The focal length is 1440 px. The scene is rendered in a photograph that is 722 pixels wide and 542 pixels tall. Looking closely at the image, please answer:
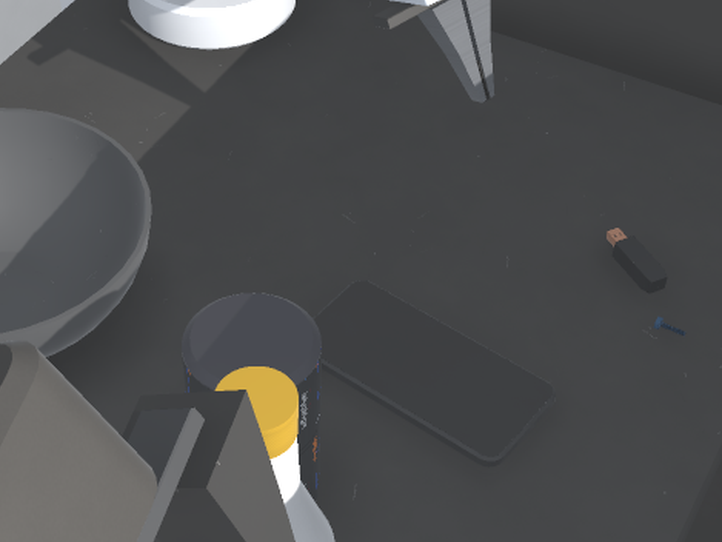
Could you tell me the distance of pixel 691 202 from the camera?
93.1cm

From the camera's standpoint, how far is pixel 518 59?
3.386ft

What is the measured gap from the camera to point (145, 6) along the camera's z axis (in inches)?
40.16

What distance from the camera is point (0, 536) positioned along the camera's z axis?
28.7 centimetres

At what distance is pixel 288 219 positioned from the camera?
0.91 m

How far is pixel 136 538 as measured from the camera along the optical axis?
321 millimetres

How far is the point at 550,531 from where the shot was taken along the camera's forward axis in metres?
0.75

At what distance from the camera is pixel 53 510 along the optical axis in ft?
0.98

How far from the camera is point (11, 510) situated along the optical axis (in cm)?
29.0
